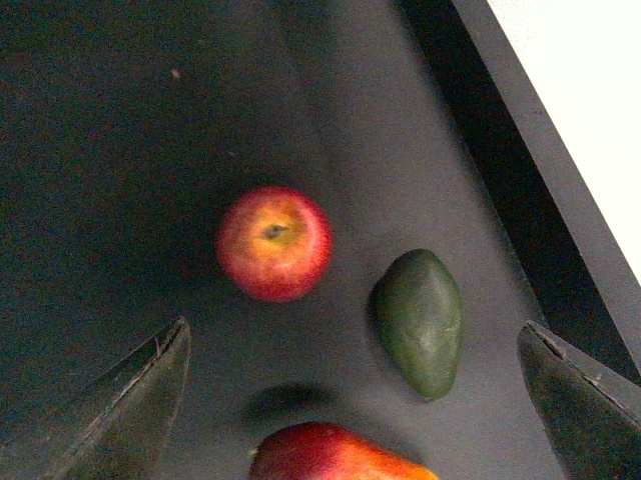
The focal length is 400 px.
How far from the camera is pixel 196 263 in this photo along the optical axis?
1.045ft

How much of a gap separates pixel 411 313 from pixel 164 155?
0.249 meters

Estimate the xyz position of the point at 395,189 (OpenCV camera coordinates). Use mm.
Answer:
(63, -47, 337)

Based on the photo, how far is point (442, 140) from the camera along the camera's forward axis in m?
0.352

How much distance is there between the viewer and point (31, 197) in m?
0.339

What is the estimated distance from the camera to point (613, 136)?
34.4 centimetres

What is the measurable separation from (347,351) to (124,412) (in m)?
0.236

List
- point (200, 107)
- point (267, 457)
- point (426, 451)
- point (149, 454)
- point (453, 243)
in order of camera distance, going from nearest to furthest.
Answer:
point (149, 454) → point (267, 457) → point (426, 451) → point (453, 243) → point (200, 107)

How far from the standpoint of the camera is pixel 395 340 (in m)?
0.262

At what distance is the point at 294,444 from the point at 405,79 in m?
0.319

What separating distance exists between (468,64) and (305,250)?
0.199 metres

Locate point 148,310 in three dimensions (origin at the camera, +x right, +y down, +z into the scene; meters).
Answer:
(-0.133, 0.051, 0.308)

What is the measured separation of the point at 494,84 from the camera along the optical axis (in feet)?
0.941

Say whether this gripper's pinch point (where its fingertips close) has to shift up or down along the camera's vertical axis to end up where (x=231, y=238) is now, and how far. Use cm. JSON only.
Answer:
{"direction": "up", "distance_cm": 2.7}

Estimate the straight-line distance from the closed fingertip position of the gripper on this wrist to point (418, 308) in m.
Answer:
0.165

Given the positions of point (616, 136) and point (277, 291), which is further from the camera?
point (616, 136)

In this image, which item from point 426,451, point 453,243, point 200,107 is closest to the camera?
point 426,451

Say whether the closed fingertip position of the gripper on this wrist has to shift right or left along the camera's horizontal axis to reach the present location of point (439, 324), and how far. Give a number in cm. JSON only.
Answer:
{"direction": "right", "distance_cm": 6.7}

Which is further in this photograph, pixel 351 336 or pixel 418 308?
pixel 351 336

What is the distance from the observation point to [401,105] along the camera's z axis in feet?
1.191

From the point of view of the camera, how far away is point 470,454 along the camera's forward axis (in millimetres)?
272

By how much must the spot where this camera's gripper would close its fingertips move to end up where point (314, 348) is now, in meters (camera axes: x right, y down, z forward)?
(-0.012, 0.055, 0.196)

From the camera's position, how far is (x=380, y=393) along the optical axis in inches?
11.25

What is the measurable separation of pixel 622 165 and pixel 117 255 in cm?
42.9

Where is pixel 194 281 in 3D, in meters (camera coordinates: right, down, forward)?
(-0.099, 0.029, 0.314)

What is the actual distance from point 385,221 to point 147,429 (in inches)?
10.63
